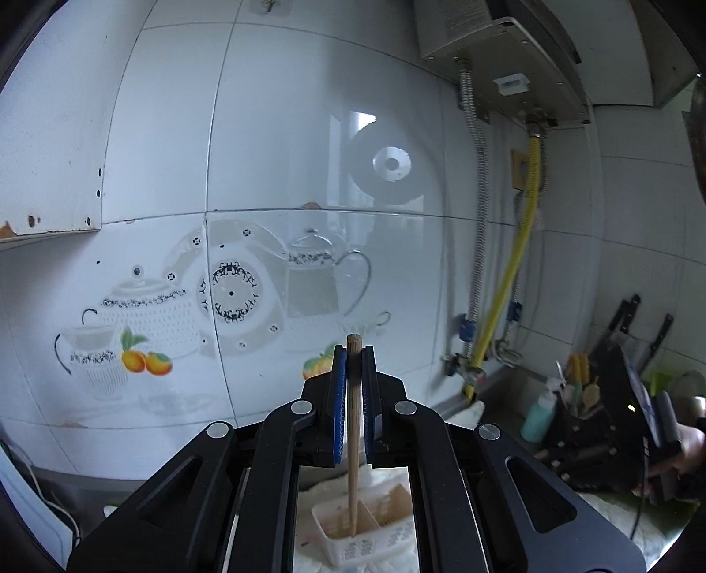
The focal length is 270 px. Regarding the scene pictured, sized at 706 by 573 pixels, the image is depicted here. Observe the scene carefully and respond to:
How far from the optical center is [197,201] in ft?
0.764

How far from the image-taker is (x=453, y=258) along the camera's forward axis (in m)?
0.425

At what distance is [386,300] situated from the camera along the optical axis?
37.3 cm

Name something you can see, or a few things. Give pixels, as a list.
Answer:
- wooden chopstick [353, 441]
- white caddy [375, 538]

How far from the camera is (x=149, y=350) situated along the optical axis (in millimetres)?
230

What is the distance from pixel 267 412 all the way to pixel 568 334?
2.085 ft

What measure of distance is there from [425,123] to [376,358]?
361 millimetres

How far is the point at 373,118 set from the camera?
30.7cm

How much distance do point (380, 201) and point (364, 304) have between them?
0.136m

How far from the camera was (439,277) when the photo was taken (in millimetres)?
416

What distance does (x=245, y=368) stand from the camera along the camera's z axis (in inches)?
11.55

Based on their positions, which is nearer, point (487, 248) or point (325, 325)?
point (325, 325)

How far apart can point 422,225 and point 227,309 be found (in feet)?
0.927

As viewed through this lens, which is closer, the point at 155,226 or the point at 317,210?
the point at 155,226

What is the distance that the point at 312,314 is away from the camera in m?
0.323

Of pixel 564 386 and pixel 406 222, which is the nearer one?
pixel 406 222

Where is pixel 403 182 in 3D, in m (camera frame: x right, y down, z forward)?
(0.066, -0.140, 0.349)

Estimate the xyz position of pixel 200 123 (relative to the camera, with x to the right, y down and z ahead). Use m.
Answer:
(-0.161, -0.169, 0.212)
